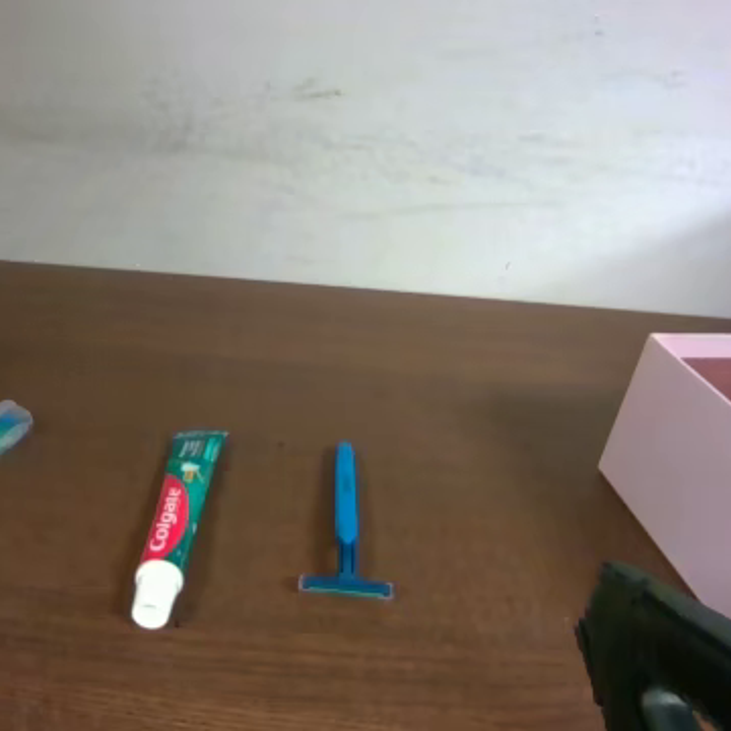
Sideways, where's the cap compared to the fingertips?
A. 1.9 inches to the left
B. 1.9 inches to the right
A

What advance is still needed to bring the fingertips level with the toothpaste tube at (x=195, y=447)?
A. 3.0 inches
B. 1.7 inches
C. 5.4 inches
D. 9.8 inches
D

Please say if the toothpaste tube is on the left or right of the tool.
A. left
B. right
A

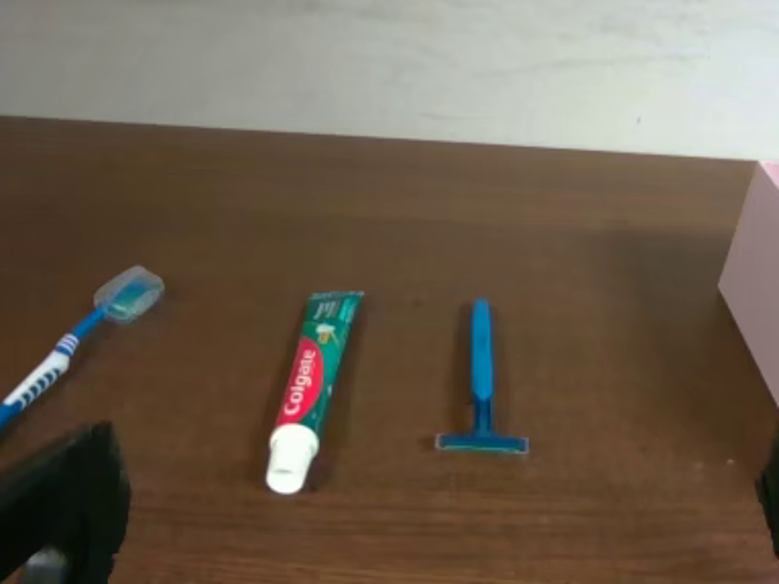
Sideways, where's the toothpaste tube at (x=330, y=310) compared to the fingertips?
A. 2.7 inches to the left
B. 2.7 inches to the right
A

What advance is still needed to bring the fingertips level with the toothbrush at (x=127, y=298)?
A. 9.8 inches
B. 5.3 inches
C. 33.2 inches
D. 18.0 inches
A

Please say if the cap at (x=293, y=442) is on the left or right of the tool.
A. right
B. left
B

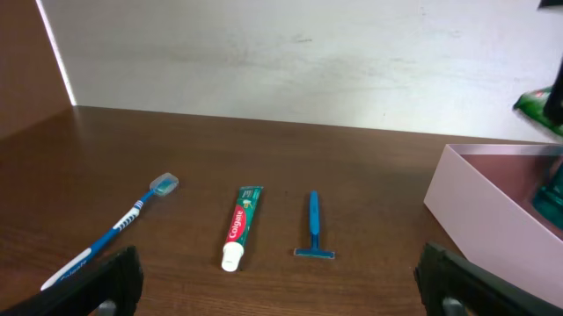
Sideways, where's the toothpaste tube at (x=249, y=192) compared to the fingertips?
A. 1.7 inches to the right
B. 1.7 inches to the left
B

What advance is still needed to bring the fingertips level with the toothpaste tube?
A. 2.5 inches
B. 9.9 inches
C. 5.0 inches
B

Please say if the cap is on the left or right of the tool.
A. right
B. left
B

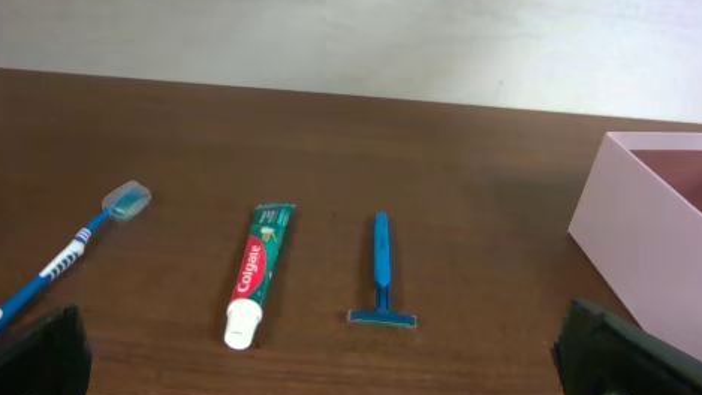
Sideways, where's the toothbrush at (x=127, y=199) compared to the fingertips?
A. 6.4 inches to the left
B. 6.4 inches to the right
A

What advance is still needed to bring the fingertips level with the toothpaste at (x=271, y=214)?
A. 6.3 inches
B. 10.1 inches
B

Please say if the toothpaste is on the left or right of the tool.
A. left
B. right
A

